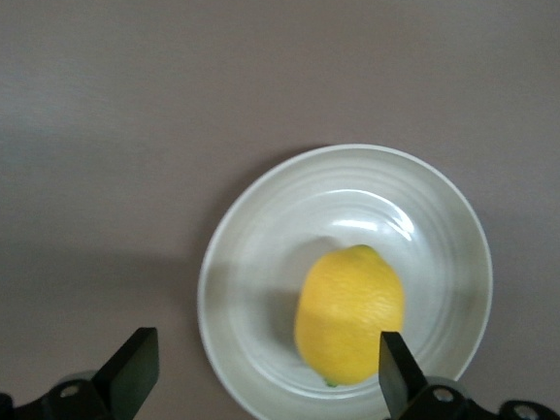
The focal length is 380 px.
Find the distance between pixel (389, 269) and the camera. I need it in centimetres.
In camera coordinates, pixel (389, 269) has a depth of 22.4 cm.
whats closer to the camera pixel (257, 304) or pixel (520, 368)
Between pixel (257, 304) and pixel (520, 368), the one closer to the camera is pixel (257, 304).
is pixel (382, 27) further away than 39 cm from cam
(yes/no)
No
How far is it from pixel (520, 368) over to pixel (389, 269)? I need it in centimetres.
The distance from pixel (520, 368) to pixel (389, 269) is 16.7 cm.
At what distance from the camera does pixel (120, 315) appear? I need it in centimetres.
Pixel (120, 315) has a depth from the camera of 24.6 cm.
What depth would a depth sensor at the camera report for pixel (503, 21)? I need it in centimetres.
Pixel (503, 21) is at a depth of 26.3 cm.
